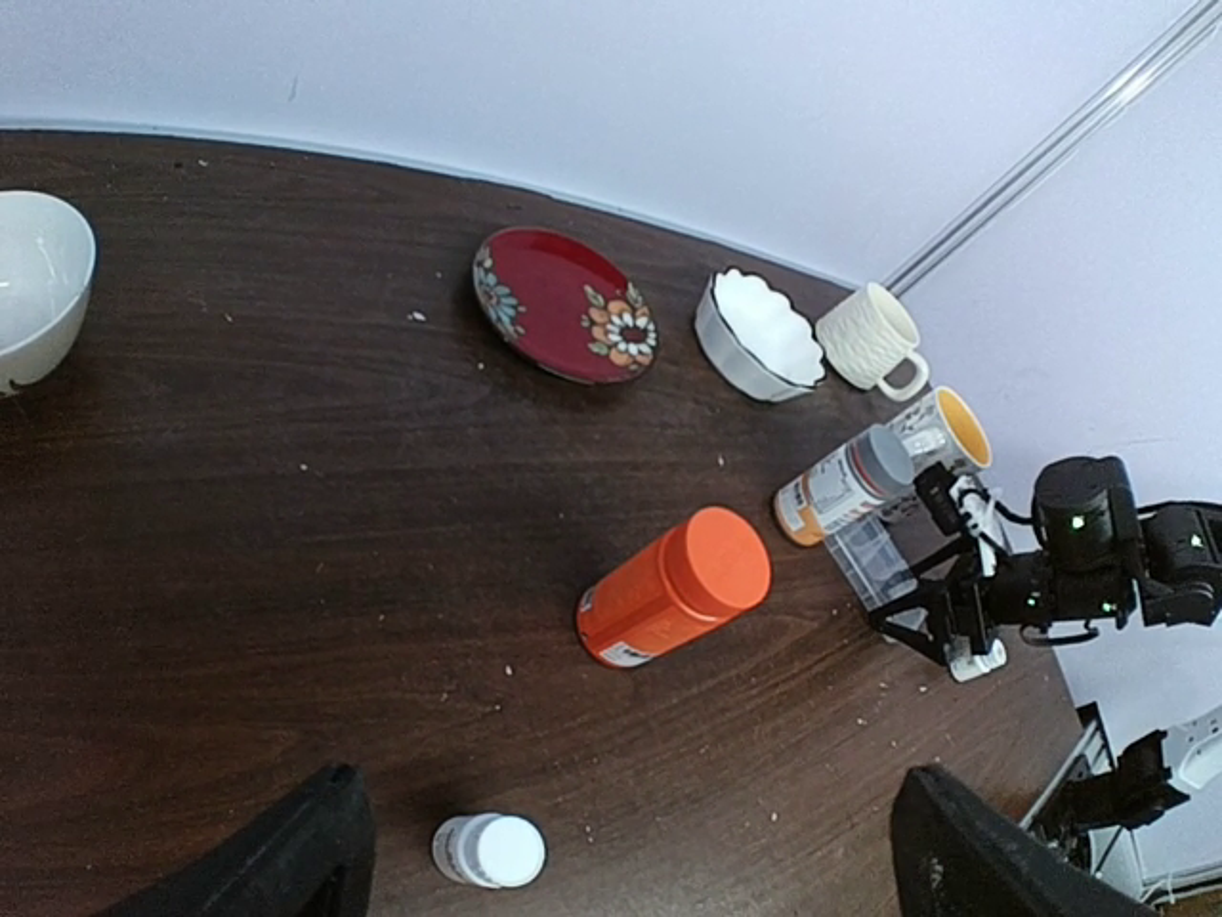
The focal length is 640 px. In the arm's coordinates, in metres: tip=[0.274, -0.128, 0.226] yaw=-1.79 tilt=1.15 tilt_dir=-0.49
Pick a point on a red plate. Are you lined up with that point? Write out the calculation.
Red plate: at (558, 300)
Spot straight below the gripper: (381, 844)
Gap right in the picture ≈ 0.049 m
Gap up in the picture ≈ 0.383 m
Picture right, in the arm's axes = (cos(yaw), sin(yaw)) = (cos(-1.79), sin(-1.79)) = (-0.217, -0.976)
Picture up, in the arm's axes = (-sin(yaw), cos(yaw)) = (0.976, -0.217)
Move = gap right · picture right + gap up · picture up = 0.049 · (-0.217, -0.976) + 0.383 · (0.976, -0.217) = (0.363, -0.131) m
New position = tip + move = (0.274, -0.128) + (0.363, -0.131) = (0.637, -0.259) m
Length of the move = √(0.363² + (-0.131)²) = 0.386 m
Lined up (within 0.02 m)? 0.386 ≥ 0.02, so no
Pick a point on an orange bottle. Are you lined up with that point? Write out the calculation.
Orange bottle: at (707, 572)
Spot straight below the gripper: (381, 844)
Gap right in the picture ≈ 0.103 m
Gap up in the picture ≈ 0.124 m
Picture right, in the arm's axes = (cos(yaw), sin(yaw)) = (cos(-1.79), sin(-1.79)) = (-0.217, -0.976)
Picture up, in the arm's axes = (-sin(yaw), cos(yaw)) = (0.976, -0.217)
Move = gap right · picture right + gap up · picture up = 0.103 · (-0.217, -0.976) + 0.124 · (0.976, -0.217) = (0.099, -0.127) m
New position = tip + move = (0.274, -0.128) + (0.099, -0.127) = (0.373, -0.255) m
Length of the move = √(0.099² + (-0.127)²) = 0.161 m
Lined up (within 0.02 m)? 0.161 ≥ 0.02, so no
